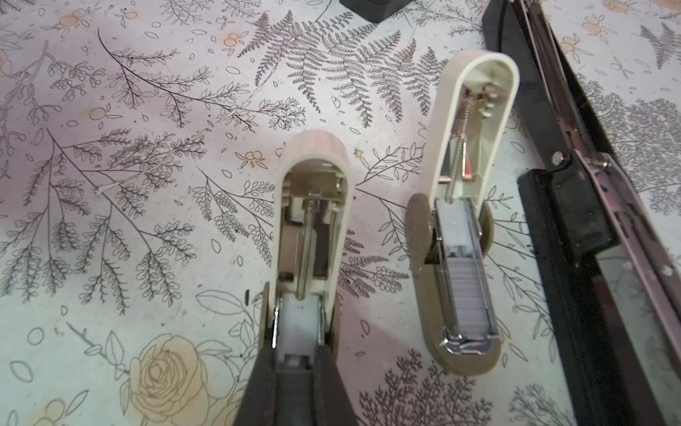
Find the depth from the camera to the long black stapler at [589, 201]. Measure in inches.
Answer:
5.9 inches
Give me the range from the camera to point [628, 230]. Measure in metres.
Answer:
0.141 metres
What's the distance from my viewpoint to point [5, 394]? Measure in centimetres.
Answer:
10.7 centimetres
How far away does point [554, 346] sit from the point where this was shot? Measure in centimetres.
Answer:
14.9 centimetres
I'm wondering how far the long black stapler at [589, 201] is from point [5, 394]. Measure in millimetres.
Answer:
237 millimetres
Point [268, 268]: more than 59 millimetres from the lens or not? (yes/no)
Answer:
yes
